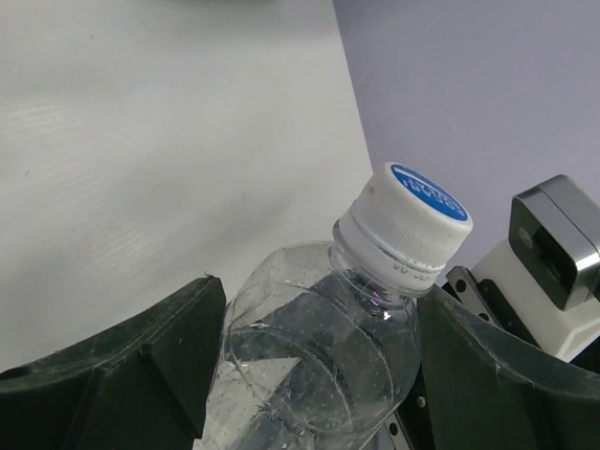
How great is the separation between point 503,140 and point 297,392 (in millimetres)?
632

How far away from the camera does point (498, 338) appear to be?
0.296 feet

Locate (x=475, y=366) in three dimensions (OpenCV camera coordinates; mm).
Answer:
(33, 27, 82)

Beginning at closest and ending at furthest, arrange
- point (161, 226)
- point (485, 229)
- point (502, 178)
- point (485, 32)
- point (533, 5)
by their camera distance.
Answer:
point (161, 226)
point (533, 5)
point (485, 32)
point (502, 178)
point (485, 229)

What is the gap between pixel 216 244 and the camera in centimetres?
44.6

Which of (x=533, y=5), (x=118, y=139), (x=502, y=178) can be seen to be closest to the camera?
(x=118, y=139)

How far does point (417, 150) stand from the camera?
74.0cm

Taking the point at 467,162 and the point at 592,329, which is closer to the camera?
the point at 592,329

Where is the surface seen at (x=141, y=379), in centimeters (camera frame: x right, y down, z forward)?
(-3.0, 3.0, 8.8)

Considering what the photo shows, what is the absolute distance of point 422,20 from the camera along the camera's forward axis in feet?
2.136

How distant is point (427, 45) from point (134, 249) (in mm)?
516

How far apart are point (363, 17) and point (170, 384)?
687mm

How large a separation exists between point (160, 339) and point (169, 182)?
32.4 centimetres

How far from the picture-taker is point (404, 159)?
756mm

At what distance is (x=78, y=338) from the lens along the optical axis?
0.332 meters

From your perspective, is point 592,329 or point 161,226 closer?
point 592,329

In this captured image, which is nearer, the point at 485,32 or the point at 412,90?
the point at 485,32

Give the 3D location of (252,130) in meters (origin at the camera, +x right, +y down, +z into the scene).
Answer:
(-0.049, -0.101, 0.495)

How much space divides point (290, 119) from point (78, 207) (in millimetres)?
286

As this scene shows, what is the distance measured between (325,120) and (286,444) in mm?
515

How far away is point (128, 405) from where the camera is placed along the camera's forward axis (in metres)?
0.083

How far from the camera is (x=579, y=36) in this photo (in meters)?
0.566

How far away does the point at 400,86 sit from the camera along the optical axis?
27.81 inches
